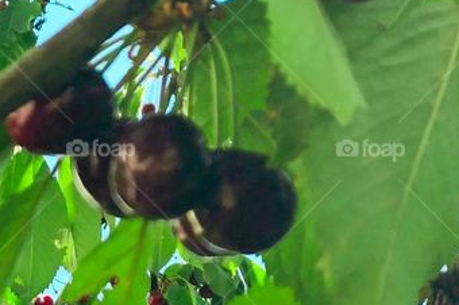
the cherry cluster at x=159, y=169 depth:
398 mm.
the cherry cluster at x=159, y=169 len:
57 mm.
